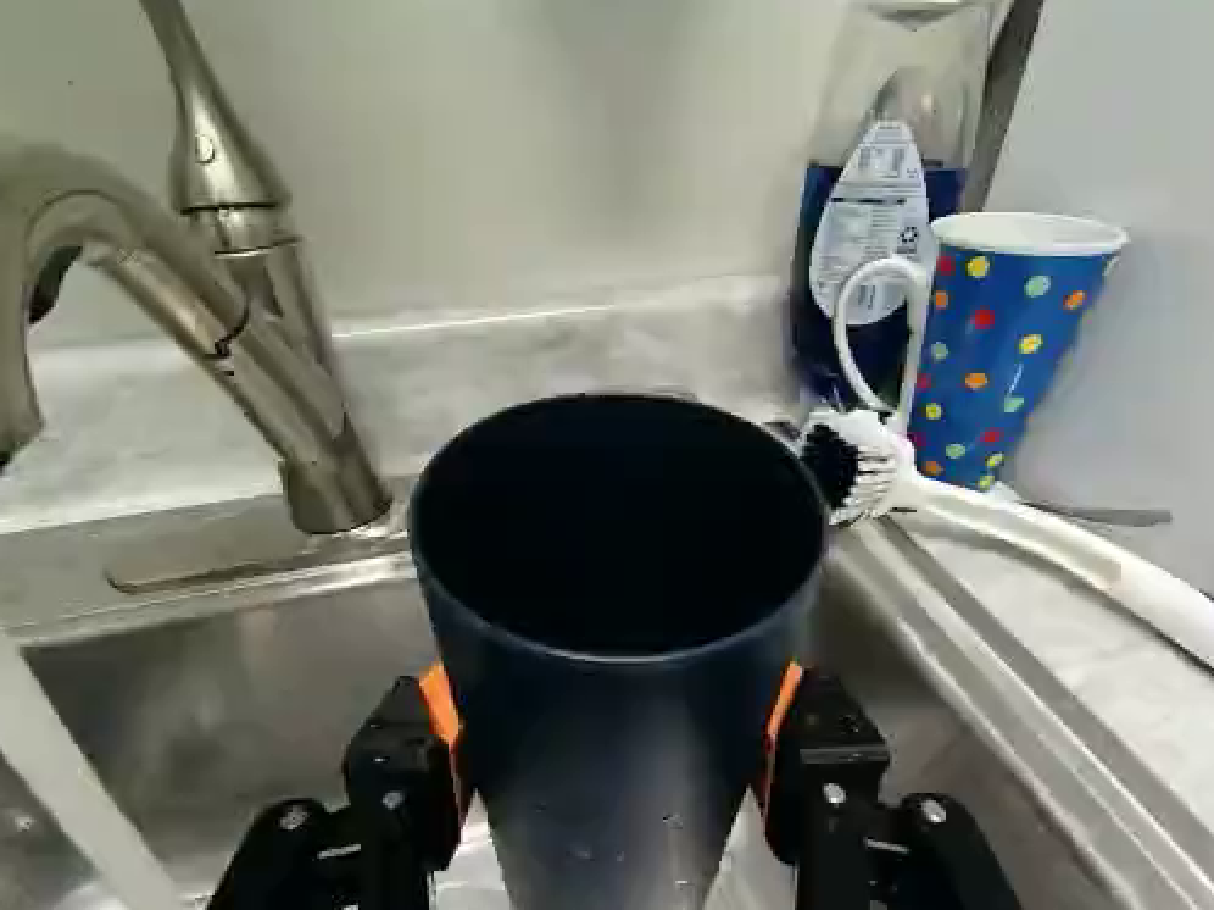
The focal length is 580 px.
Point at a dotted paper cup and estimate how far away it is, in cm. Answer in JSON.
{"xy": [1015, 286], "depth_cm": 27.4}
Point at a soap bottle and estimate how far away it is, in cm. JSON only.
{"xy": [890, 152], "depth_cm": 31.4}
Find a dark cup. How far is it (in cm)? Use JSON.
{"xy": [620, 545], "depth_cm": 16.1}
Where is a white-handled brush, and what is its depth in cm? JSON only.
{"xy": [859, 459], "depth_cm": 30.7}
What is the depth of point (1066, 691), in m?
0.246
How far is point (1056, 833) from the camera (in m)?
0.208
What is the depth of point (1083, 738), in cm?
22.9
